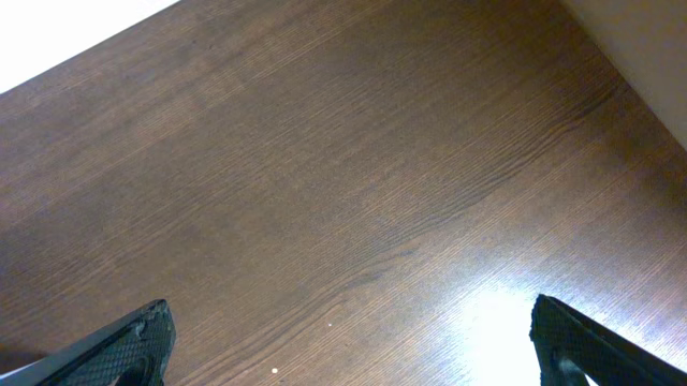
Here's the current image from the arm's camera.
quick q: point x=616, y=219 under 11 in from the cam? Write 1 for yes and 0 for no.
0

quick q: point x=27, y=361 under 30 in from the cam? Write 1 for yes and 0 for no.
1

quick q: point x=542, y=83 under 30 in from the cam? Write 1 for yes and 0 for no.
1

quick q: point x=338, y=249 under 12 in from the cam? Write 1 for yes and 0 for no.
0

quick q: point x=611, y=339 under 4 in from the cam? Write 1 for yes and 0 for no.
1

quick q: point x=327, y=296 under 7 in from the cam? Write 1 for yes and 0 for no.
0

